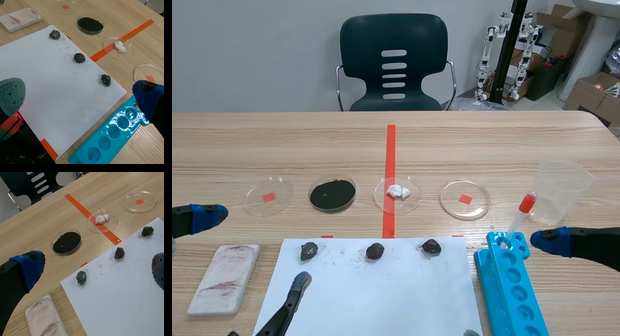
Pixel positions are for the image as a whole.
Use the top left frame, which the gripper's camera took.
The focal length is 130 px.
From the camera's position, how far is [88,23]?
0.43m

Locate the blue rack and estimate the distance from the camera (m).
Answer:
(122, 121), 0.267 m

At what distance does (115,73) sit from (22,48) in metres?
0.25

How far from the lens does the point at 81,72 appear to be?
33.5 cm

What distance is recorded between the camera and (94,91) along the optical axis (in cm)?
31.2

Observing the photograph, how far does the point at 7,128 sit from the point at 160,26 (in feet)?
1.86

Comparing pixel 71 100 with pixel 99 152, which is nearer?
pixel 99 152

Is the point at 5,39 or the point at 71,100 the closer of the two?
the point at 71,100

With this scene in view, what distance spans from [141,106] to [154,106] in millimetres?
15

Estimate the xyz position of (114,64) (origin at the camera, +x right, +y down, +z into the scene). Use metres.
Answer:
(0.088, -0.049, 0.360)

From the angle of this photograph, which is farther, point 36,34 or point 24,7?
point 24,7

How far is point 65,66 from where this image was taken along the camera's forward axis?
339 millimetres

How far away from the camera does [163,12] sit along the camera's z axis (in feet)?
3.32

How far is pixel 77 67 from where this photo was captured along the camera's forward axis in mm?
341

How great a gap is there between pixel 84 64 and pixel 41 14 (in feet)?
0.75

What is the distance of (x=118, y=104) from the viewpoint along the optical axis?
11.89 inches

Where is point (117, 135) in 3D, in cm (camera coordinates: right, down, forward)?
(6.8, 10.3, 25.0)

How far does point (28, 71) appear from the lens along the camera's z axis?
0.32 metres
